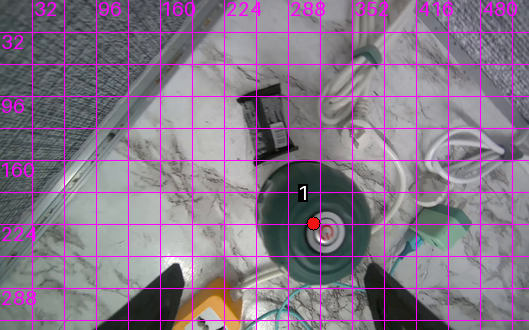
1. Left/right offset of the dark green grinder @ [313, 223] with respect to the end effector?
right 2.8 cm
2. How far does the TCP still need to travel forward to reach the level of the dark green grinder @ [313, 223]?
2.8 cm
